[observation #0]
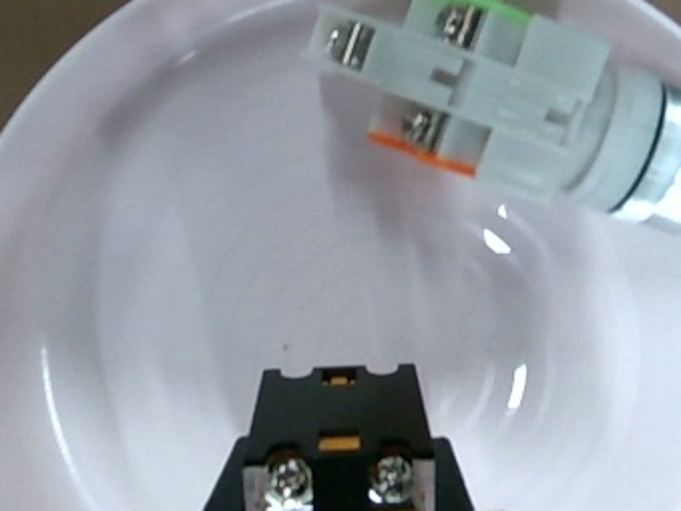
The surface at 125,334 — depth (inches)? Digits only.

7.1

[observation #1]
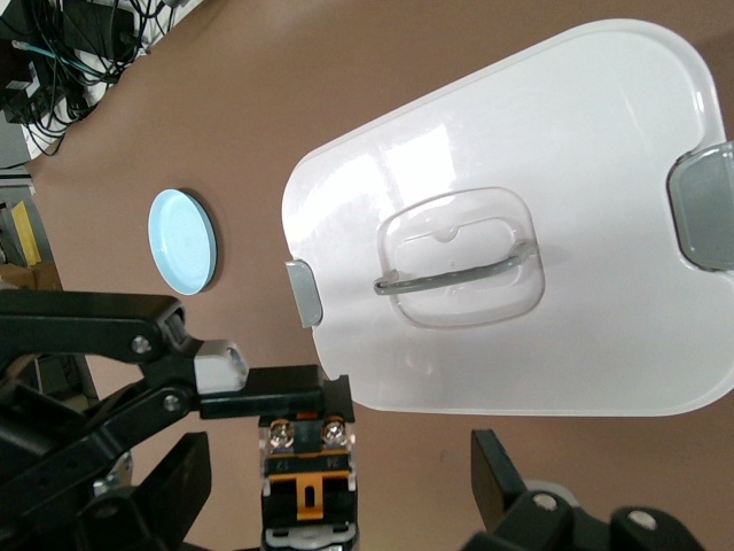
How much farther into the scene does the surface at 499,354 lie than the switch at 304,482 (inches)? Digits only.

6.8

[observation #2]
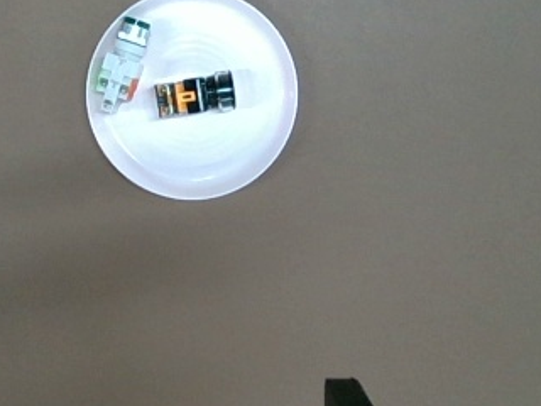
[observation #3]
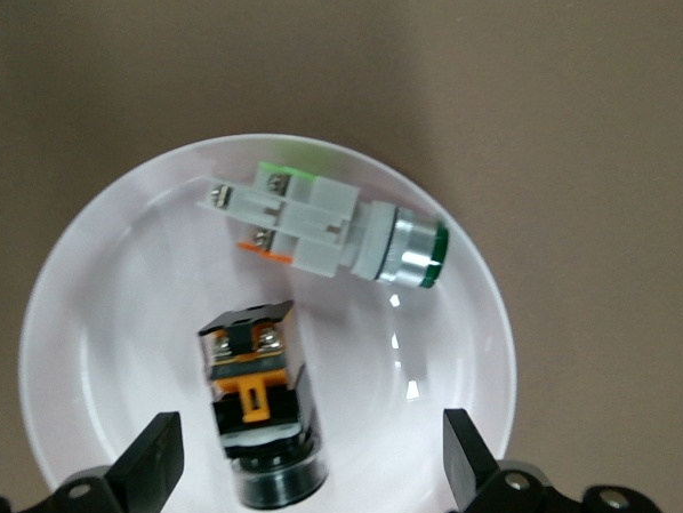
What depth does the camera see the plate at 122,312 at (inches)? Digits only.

7.0

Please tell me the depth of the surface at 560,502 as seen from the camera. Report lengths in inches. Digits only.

4.0

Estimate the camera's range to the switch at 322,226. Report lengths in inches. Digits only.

5.6

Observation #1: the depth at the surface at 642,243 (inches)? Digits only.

9.9

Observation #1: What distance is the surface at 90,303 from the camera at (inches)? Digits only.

6.0

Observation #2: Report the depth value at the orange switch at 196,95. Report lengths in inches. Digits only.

21.5

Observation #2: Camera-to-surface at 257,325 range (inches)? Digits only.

24.7

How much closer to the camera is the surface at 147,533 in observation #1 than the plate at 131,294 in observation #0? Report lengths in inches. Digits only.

3.3

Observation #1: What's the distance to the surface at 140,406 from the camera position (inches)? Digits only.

5.8

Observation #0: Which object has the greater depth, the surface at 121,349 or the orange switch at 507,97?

surface at 121,349

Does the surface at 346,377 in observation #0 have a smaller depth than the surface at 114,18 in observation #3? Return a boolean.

true

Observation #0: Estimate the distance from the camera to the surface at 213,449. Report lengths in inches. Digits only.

7.2

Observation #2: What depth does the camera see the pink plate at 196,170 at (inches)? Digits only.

23.3

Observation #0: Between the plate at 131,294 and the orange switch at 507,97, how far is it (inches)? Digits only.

3.8

